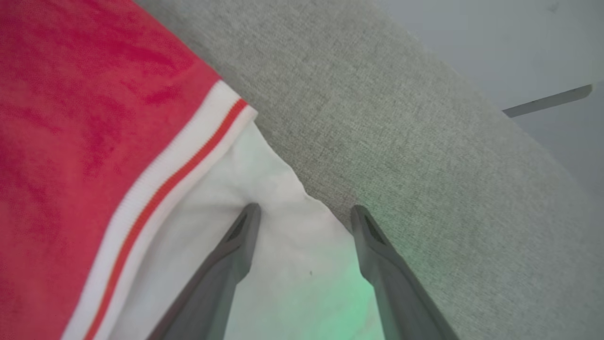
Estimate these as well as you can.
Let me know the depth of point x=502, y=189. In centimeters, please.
10.1 cm
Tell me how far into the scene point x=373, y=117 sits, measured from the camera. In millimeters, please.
93 mm
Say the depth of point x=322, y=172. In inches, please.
3.7 in
